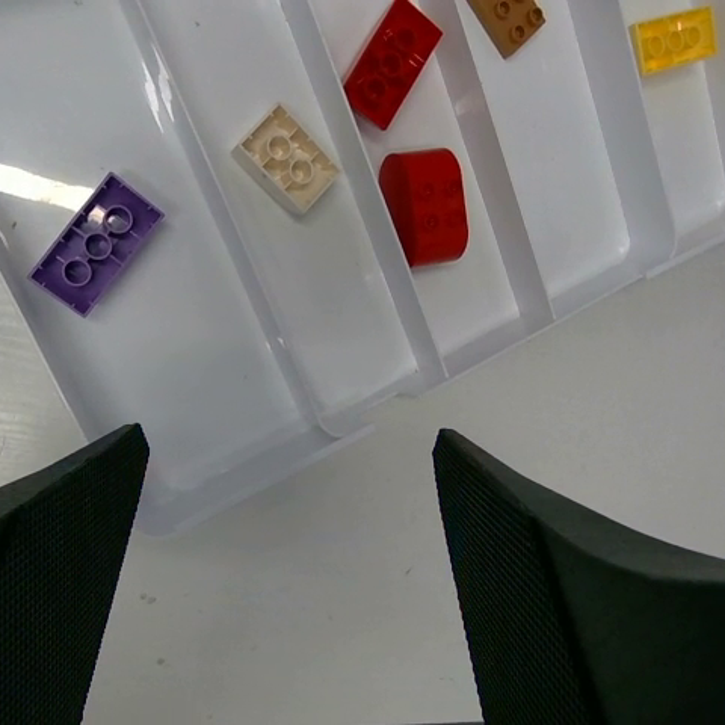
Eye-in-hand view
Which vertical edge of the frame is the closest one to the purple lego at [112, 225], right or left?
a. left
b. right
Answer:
a
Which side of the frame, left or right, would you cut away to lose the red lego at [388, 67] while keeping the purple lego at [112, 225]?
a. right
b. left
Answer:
a
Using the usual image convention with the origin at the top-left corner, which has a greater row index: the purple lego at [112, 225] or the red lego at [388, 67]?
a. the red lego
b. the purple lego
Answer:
b
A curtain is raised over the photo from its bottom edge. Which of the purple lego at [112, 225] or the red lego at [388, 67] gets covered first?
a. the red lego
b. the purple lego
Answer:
b
